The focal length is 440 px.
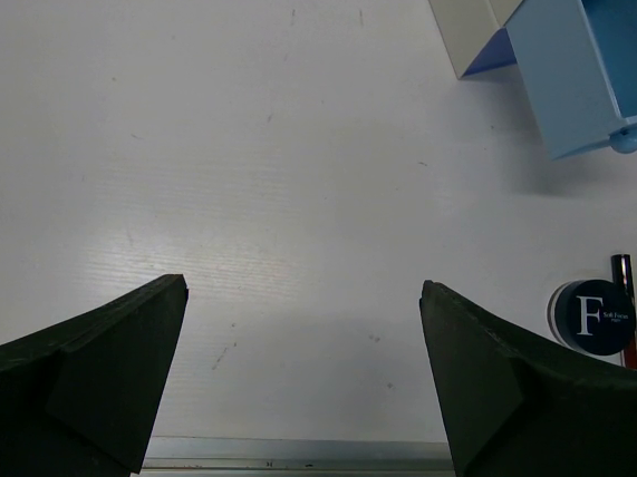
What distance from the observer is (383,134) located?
0.393 meters

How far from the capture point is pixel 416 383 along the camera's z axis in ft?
1.187

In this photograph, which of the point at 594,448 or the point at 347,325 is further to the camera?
the point at 347,325

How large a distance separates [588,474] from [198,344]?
325 millimetres

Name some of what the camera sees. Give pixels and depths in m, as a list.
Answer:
- pulled-out blue drawer (597, 57): 0.256 m
- pencil (623, 270): 0.386 m
- compact (591, 317): 0.357 m

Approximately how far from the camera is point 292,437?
348 mm

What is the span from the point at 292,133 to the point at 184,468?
0.945 feet

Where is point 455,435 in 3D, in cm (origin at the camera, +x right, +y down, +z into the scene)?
(3.5, 5.0, 11.1)

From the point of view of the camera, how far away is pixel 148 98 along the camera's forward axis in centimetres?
38.0

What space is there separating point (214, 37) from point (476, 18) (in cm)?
22.6

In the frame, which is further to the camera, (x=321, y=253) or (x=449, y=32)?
(x=449, y=32)

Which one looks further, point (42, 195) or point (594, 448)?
point (42, 195)

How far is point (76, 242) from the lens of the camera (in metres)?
0.356

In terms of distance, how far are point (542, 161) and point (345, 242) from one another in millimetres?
201

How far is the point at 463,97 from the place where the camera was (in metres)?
0.405

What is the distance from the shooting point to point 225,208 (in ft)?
1.217

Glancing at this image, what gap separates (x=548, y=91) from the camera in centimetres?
30.1

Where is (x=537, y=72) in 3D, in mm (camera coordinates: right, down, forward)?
(154, -117, 307)
